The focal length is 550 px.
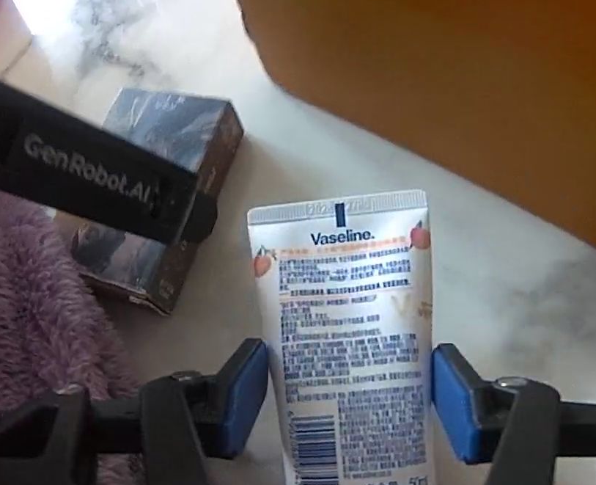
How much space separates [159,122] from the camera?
215mm

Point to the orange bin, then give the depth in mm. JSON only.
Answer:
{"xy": [545, 141], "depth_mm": 153}

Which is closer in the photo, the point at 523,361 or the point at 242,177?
the point at 523,361

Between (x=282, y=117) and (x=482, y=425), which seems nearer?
(x=482, y=425)

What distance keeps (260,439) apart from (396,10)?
145 millimetres

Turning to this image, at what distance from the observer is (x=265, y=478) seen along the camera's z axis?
17.5 cm

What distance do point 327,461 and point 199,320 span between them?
9.0 centimetres

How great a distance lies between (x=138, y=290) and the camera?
185 millimetres

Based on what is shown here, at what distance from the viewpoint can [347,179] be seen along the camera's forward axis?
0.707 ft

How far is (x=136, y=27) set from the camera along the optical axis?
0.28m

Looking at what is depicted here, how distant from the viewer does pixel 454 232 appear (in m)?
0.20

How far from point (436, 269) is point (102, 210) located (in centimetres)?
12.1

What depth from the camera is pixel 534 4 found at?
113 millimetres

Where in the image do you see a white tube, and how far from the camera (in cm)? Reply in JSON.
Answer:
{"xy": [350, 340], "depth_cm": 12.6}

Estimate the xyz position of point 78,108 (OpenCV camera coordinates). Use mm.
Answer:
(-115, -68, 262)

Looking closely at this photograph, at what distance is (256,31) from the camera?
210mm

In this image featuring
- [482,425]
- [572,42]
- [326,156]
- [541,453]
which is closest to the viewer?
[541,453]

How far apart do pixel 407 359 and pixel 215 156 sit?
12.0 centimetres

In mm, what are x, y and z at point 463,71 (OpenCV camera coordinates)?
(48, -51, 152)
